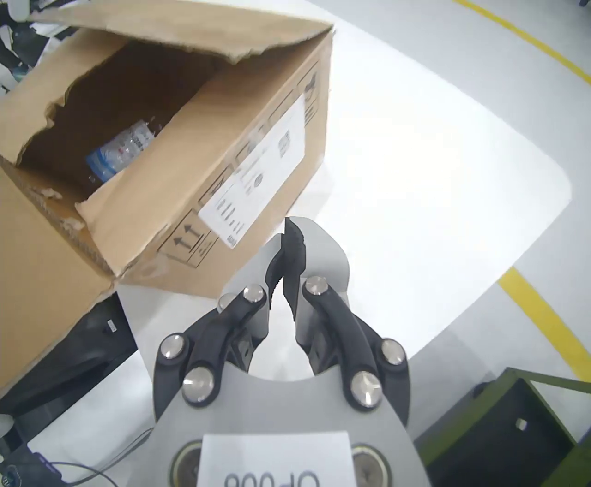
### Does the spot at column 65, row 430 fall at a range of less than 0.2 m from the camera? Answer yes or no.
no

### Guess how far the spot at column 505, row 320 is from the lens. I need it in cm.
about 71.5 cm

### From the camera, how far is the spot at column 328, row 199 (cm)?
about 29.5 cm

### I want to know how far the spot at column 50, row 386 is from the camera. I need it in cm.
about 50.6 cm

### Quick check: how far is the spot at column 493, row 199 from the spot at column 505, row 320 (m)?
about 0.766 m

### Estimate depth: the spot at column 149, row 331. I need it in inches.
about 10.6 in

